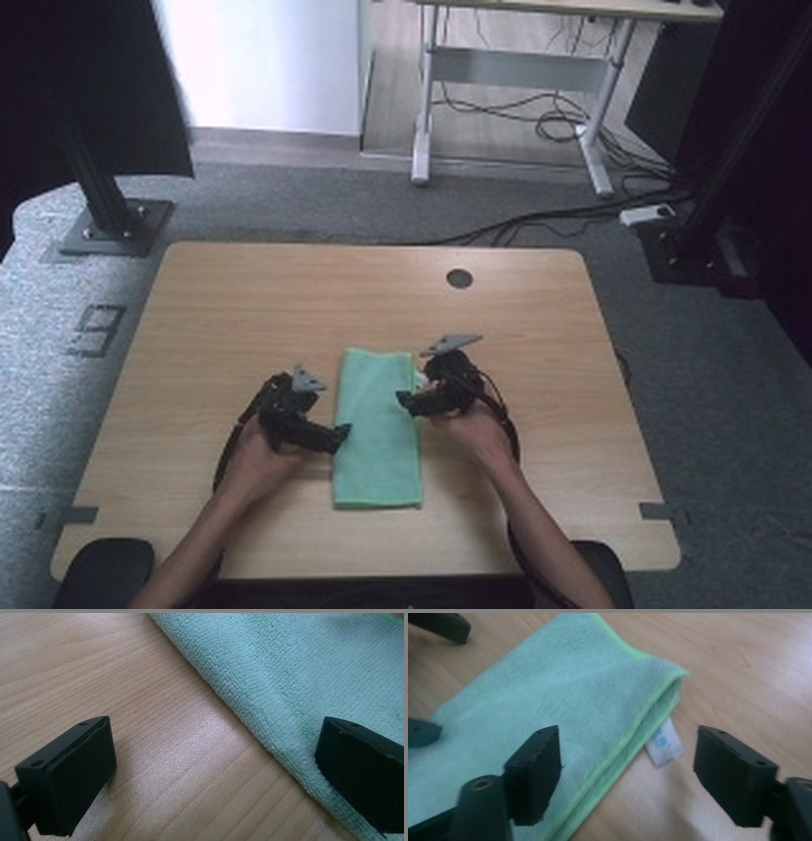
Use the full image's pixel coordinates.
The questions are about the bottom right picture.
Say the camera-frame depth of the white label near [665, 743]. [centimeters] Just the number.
13.1
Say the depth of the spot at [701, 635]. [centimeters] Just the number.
17.3
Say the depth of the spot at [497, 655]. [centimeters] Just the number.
17.2
